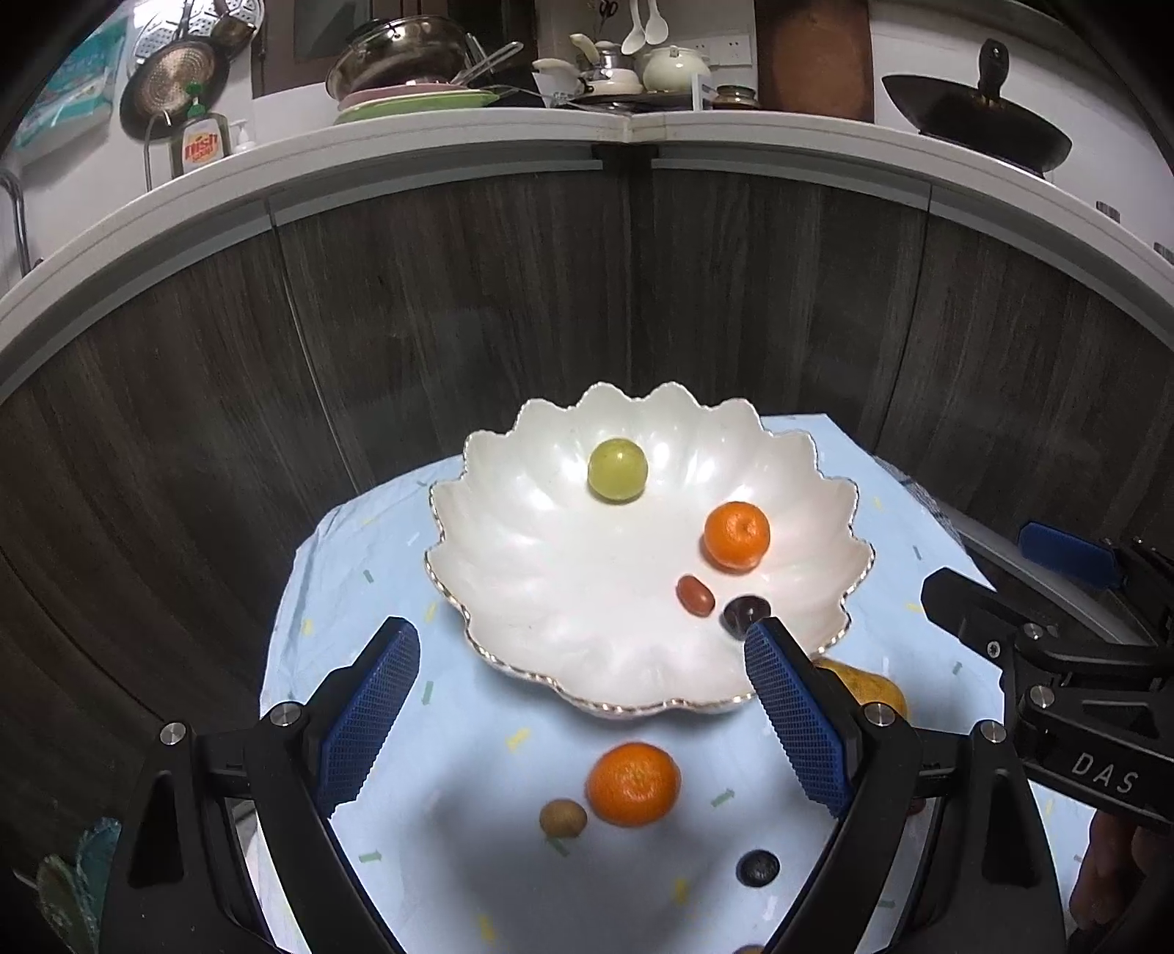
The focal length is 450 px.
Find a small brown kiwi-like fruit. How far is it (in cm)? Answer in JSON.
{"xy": [563, 817], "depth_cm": 17.5}
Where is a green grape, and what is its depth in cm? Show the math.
Position in the image: (617, 470)
Edge pixels: (617, 438), (617, 504)
Size in pixels = 504 − 438 = 66 px
Physical size ≈ 5.1 cm
Distance from the camera = focal length × physical size / size in pixels = 450 × 5.1 / 66 = 34.8 cm
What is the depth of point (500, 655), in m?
0.201
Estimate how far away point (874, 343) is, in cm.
38.6
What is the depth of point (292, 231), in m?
0.268
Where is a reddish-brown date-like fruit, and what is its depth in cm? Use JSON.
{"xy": [695, 595], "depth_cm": 27.2}
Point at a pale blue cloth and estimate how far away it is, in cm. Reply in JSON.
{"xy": [470, 742], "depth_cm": 22.1}
